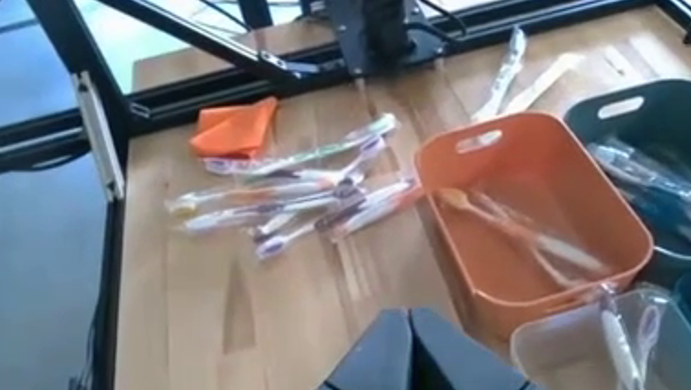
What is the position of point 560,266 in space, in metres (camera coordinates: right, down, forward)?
(0.186, 0.062, 0.508)

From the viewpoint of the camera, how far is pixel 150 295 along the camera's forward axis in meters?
0.594

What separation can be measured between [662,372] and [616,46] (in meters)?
0.452

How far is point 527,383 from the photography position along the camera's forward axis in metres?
0.072

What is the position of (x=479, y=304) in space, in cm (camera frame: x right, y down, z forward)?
(10.5, 8.6, 45.7)

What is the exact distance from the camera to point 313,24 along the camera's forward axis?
2.926 feet

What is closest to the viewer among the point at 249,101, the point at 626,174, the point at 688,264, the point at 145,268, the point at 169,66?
the point at 688,264

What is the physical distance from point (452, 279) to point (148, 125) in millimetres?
448

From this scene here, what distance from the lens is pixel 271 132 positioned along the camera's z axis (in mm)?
739

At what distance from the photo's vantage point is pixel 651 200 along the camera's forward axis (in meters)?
0.551

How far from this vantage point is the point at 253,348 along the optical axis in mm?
533

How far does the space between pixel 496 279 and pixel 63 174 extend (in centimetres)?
199.0

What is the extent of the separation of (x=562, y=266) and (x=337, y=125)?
332 mm

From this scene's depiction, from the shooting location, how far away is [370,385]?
0.237 feet

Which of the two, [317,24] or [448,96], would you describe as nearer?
[448,96]

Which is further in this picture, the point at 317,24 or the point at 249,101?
the point at 317,24

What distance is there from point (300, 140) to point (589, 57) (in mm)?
373

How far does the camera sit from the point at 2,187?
2.159 m

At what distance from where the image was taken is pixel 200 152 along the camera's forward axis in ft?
2.345

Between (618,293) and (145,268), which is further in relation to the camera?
(145,268)

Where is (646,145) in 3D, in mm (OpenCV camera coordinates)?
(311, -51, 608)

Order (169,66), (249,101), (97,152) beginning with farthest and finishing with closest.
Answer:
(169,66) > (249,101) > (97,152)

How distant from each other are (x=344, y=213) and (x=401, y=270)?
91mm
